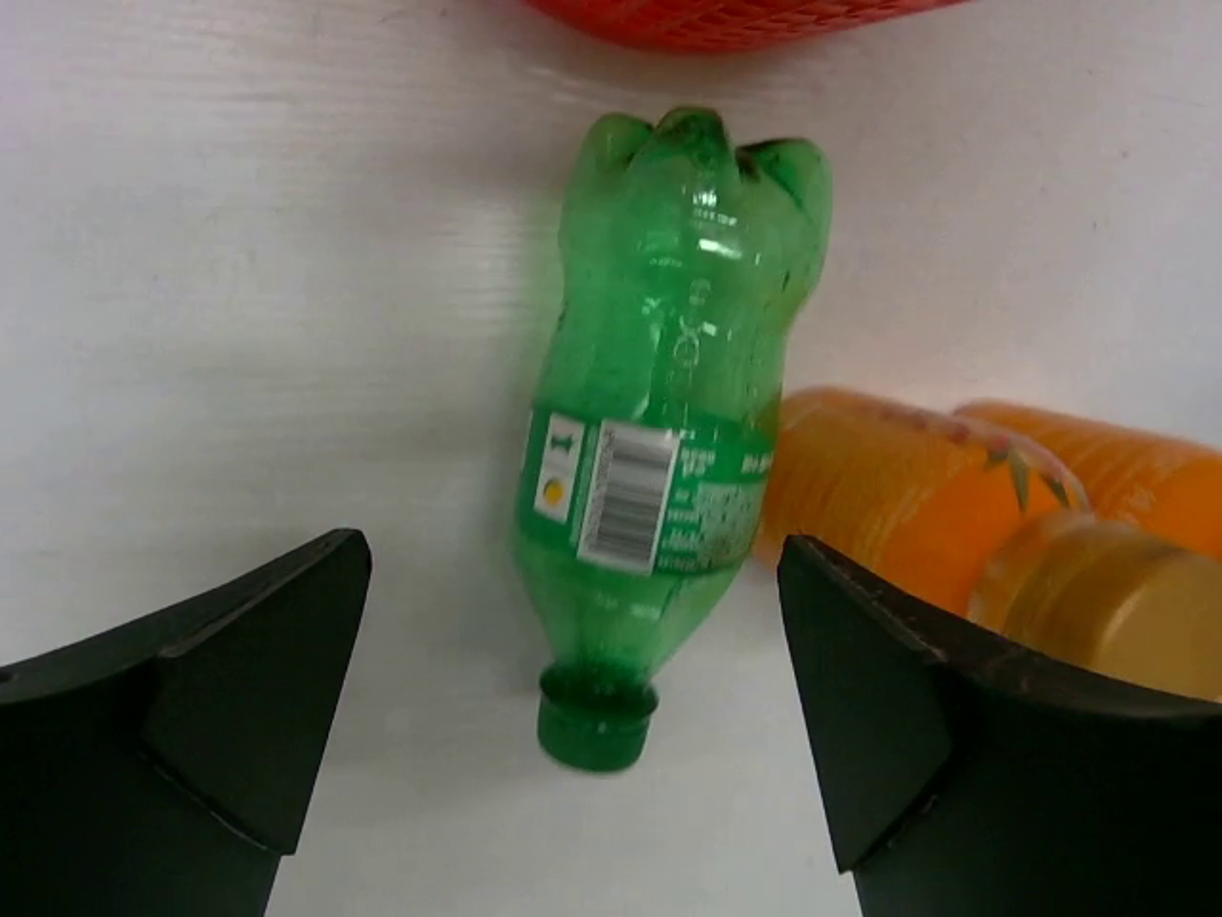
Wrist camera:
Query: Suppose the fingers open to 10 cm. Is the green bottle seen at (694, 237) too wide to slip between them?
(a) No (b) Yes
Result: a
Query: Horizontal direction for moving the orange bottle seen at (913, 491) to the green bottle seen at (694, 237)? (left/right)
(a) right (b) left
Result: b
Query: Given the orange bottle seen at (913, 491), is the green bottle seen at (694, 237) down or up from it in the picture?
(a) down (b) up
Result: b
